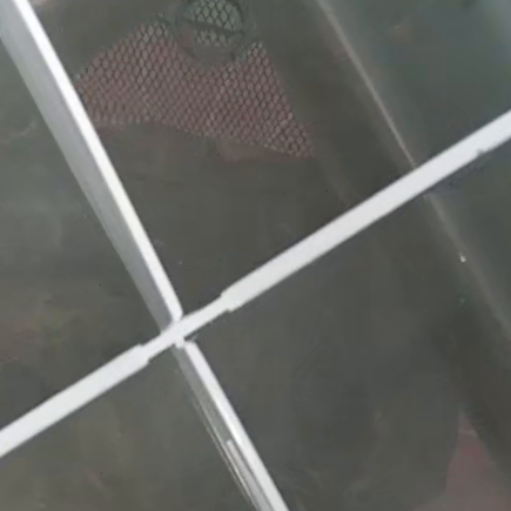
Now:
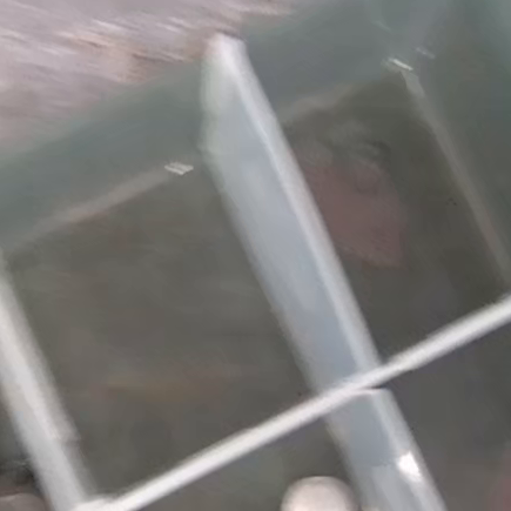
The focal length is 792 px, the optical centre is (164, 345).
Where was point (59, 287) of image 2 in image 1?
out of view
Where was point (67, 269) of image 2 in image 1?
out of view
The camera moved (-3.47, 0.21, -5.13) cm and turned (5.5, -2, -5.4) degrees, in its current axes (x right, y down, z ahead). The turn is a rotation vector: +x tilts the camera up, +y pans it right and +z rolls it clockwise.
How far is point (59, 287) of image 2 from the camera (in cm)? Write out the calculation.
Match in image 1: out of view, so can't triangulate
Depth ≈ 21.2 cm
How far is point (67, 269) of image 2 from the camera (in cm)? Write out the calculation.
Match in image 1: out of view, so can't triangulate
Depth ≈ 21.2 cm
